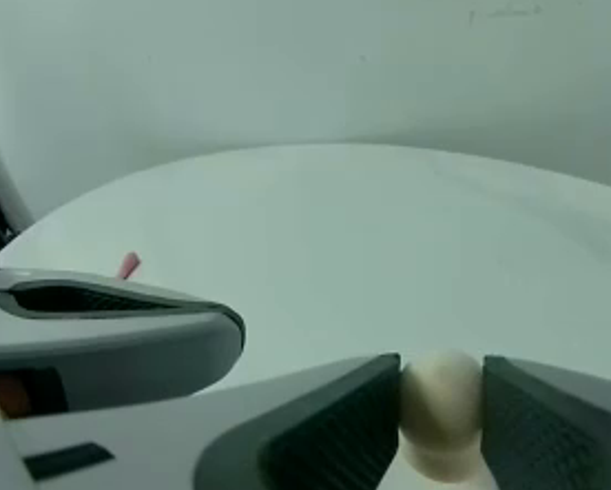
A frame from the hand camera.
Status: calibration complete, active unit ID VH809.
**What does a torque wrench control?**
How tightly a fastener is turned

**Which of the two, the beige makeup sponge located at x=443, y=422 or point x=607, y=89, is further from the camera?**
Point x=607, y=89.

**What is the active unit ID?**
VH809

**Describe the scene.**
A gripper with dark, ridged pads holds a pale, rounded object over a white surface with a curved edge. Another grey and white gripper-like part reaches in from the left, with a small pinkish-red item just beyond it. A plain, pale wall fills the background.

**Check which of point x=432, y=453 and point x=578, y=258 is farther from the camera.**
Point x=578, y=258.

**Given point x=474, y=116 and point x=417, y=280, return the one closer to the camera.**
Point x=417, y=280.

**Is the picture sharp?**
No, it looks rather soft and blurry.

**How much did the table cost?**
Can't tell from the photo

